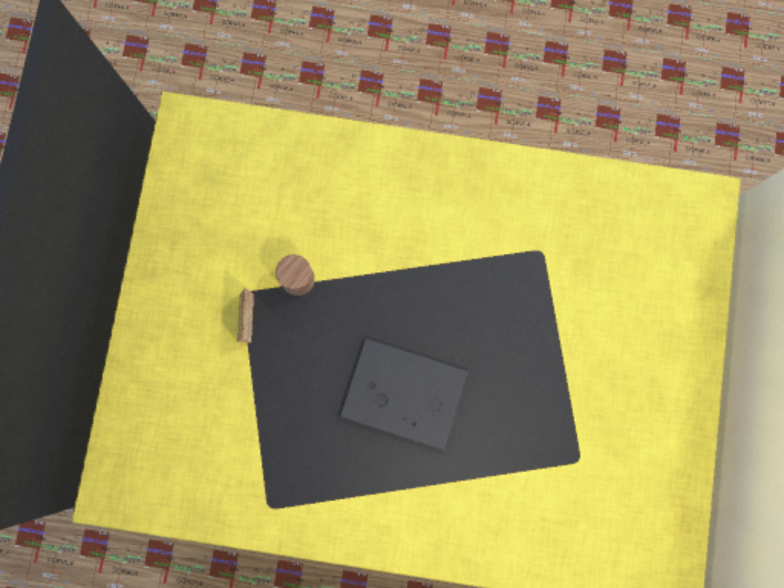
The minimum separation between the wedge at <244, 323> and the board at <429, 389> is 16.1 centimeters.
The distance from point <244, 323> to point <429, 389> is 28.3 centimeters.
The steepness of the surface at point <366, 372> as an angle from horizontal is 0 degrees.
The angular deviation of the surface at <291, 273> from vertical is 90 degrees.
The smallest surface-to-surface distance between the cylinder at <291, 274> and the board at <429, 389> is 11.1 centimeters.
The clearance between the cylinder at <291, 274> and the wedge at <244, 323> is 4.5 centimeters.
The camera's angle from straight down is 9 degrees.
